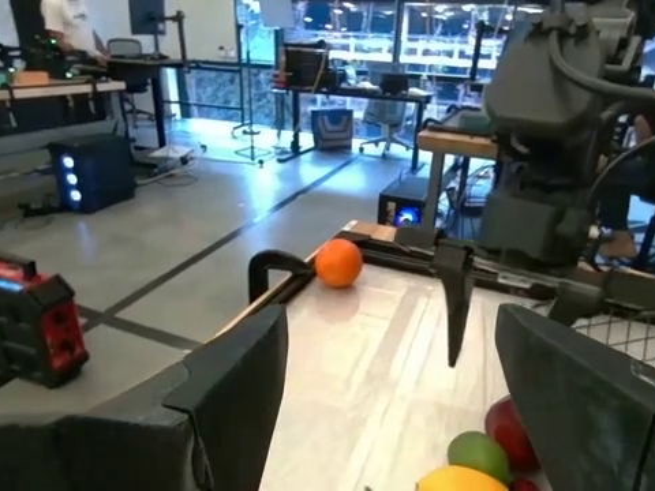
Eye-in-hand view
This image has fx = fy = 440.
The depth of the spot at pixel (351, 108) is 4.886 metres.
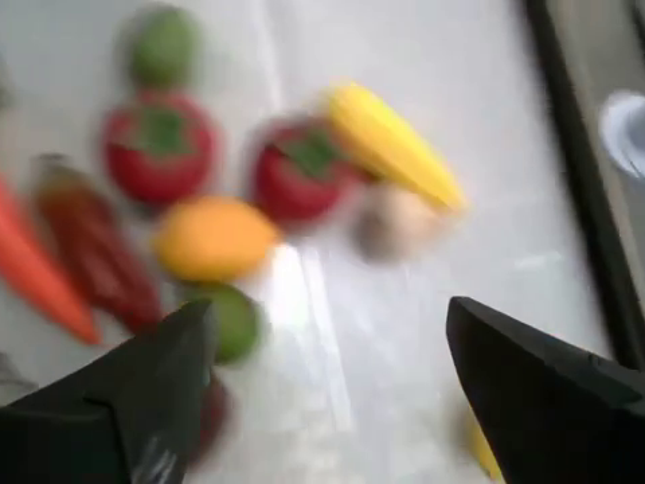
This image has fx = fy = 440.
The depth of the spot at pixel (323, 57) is 0.346 metres.
